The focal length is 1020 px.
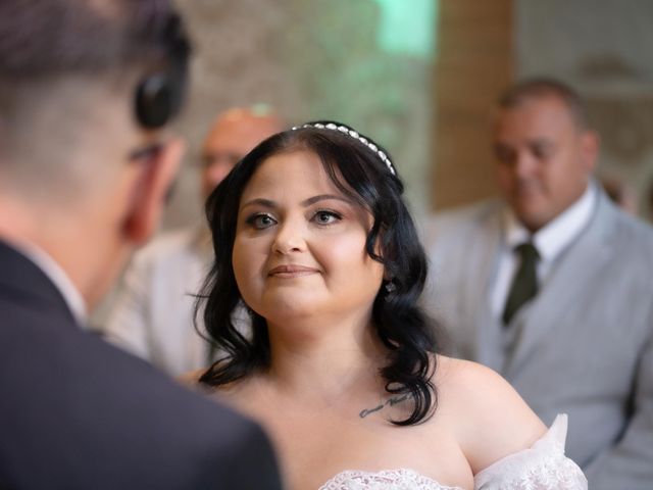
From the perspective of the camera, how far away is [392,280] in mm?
1944

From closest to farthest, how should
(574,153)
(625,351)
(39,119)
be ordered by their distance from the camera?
(39,119)
(625,351)
(574,153)

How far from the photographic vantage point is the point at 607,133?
5.57 metres

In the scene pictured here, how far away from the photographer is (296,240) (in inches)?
68.5

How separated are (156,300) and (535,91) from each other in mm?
1578

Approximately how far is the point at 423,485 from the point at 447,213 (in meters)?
2.22

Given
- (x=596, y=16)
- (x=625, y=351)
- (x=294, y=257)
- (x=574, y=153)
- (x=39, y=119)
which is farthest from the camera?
(x=596, y=16)

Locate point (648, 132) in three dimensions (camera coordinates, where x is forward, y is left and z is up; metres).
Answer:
(5.59, -1.76, 0.62)

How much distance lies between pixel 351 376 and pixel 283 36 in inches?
149

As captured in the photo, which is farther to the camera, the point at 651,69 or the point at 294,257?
the point at 651,69

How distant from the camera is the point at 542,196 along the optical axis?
349cm

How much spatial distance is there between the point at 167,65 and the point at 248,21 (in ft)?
14.3

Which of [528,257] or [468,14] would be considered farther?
[468,14]

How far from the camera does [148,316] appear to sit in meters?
3.78

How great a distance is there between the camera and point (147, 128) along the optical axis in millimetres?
1019

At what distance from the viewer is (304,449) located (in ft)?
5.72

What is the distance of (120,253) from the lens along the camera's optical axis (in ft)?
3.31

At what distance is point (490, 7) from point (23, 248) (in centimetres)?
515

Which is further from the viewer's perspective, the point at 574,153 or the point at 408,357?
the point at 574,153

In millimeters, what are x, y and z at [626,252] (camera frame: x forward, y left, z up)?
(3229, -950, -24)

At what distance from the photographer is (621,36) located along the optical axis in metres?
5.61

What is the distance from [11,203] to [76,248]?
72 millimetres

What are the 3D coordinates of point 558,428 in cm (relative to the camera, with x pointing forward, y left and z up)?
(182, -41, -33)
